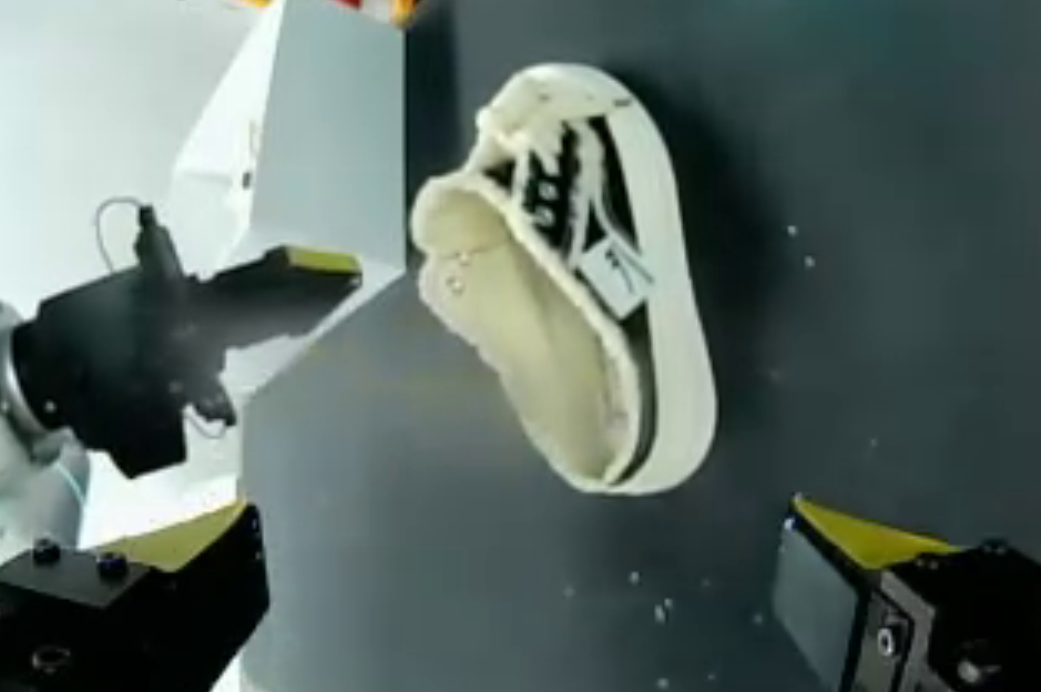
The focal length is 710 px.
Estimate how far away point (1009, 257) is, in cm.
22.6
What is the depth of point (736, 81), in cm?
35.4
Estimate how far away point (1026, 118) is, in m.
0.23
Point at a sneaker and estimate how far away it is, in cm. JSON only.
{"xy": [547, 237], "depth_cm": 30.5}
